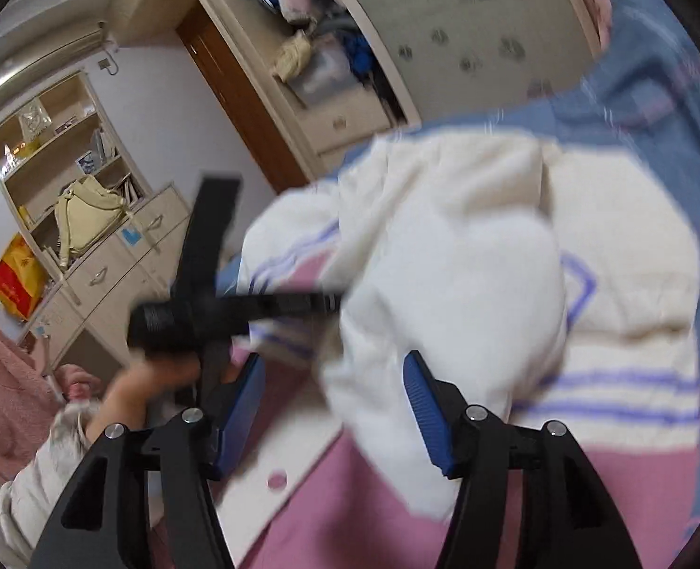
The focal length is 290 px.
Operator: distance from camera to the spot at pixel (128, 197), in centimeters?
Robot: Approximately 135.3 cm.
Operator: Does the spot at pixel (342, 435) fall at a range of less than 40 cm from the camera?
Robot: yes
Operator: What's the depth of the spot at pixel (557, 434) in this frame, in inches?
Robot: Depth: 2.4 in.
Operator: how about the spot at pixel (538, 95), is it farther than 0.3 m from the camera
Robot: yes
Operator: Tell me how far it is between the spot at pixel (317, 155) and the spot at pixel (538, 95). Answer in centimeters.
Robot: About 105.6 cm apart.
